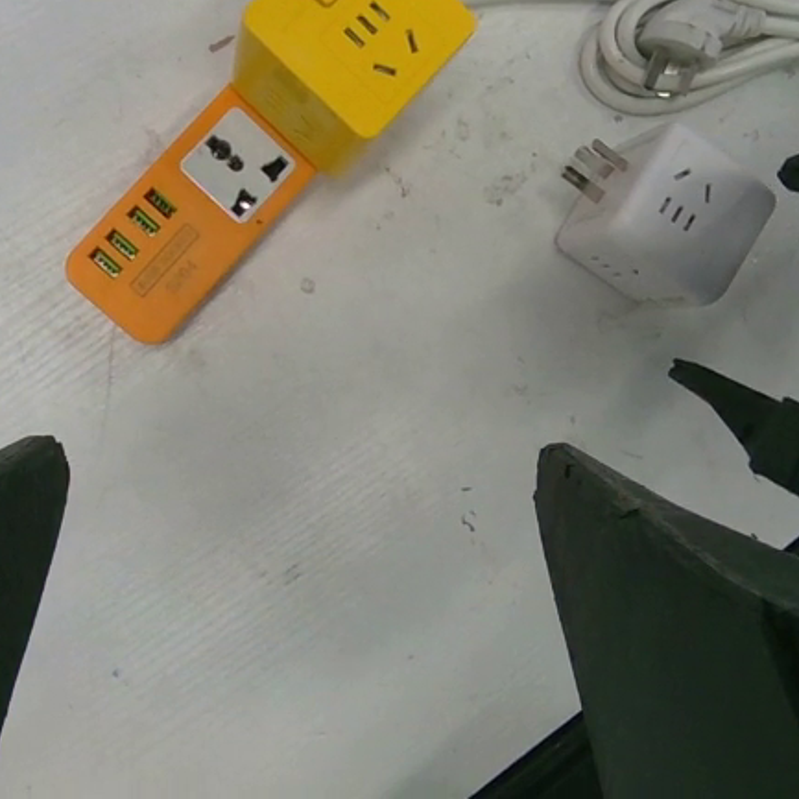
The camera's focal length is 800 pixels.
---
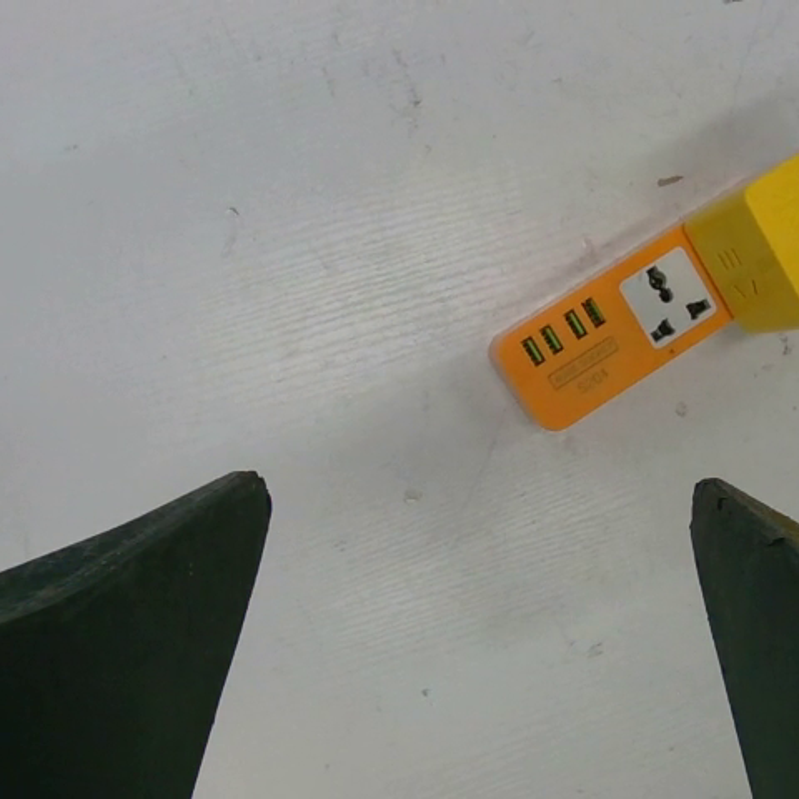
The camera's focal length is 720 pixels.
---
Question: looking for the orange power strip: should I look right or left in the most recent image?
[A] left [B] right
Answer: B

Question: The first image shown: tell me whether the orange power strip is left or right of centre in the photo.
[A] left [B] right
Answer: A

